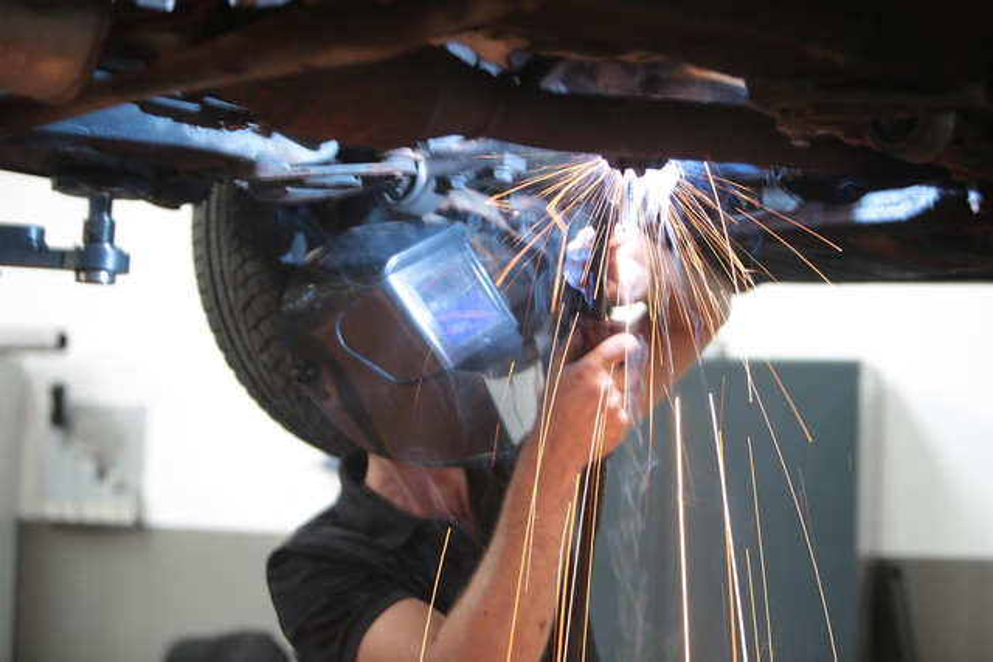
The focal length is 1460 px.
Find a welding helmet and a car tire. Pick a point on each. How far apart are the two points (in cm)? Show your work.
Welding helmet: at (422, 337), depth ≈ 152.1 cm
Car tire: at (255, 306), depth ≈ 163.7 cm
Difference in the image plane ≈ 19.7 cm
Depth difference = 163.7 - 152.1 = 11.6 cm
Distance = √(difference in the image plane² + depth difference²) = √(19.7² + 11.6²) = 22.9 cm
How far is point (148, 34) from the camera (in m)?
1.005
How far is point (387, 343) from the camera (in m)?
1.526
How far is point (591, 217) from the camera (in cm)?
153.8
